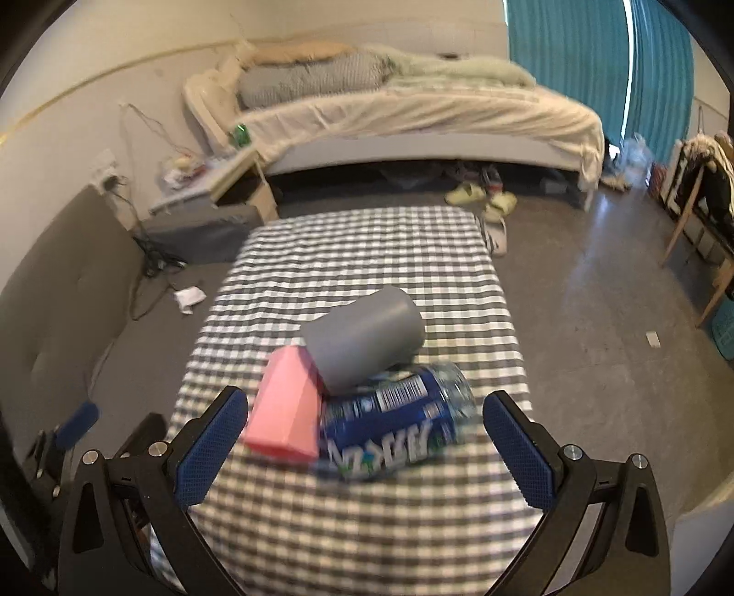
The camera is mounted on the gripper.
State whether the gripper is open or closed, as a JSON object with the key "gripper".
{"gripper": "open"}
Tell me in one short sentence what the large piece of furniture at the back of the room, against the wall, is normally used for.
It is a bed, normally used for sleeping.
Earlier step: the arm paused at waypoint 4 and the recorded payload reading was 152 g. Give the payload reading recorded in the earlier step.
152 g
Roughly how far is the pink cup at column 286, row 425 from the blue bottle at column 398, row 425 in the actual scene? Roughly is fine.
Around 87 millimeters
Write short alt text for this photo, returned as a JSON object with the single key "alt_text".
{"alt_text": "A gripper over a checked tabletop holding a grey cylinder, a pink object and a clear bottle with a blue label, with a bed in the background"}
